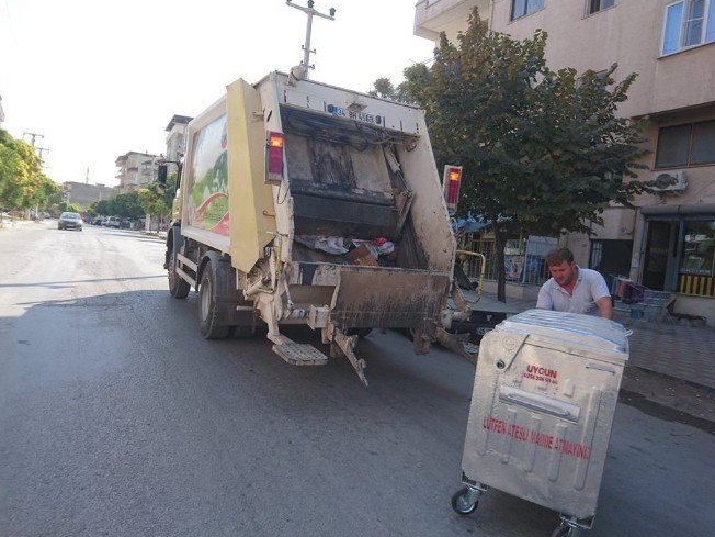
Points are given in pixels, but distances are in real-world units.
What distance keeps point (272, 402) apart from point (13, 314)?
5.01 meters

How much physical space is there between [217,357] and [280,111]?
2.81 meters

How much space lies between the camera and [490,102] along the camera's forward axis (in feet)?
30.1

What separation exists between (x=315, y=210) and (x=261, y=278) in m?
1.05

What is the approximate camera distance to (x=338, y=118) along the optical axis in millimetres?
5900

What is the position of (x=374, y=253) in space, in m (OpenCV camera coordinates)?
(0.19, -0.18, 6.07)

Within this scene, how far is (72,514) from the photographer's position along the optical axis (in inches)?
109

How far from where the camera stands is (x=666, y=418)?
578 centimetres

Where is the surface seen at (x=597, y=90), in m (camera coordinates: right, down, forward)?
(4.16, -3.08, 9.20)

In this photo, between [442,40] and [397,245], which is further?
[442,40]

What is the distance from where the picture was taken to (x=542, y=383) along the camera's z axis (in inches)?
109

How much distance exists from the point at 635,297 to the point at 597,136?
6084 mm

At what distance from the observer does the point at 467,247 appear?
53.0ft

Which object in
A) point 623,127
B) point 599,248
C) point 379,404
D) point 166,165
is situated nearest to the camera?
point 379,404

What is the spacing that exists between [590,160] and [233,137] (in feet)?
19.6

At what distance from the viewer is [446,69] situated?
9.79m

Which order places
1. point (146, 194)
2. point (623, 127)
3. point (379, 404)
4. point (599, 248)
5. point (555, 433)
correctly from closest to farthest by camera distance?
point (555, 433) → point (379, 404) → point (623, 127) → point (599, 248) → point (146, 194)

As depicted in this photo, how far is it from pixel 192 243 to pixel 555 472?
7165mm

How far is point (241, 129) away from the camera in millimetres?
5609

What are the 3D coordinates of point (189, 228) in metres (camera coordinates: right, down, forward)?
(-2.82, -0.66, 8.87)

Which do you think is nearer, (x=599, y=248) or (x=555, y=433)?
(x=555, y=433)

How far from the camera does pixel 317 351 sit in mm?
4866

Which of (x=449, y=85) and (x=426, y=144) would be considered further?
(x=449, y=85)
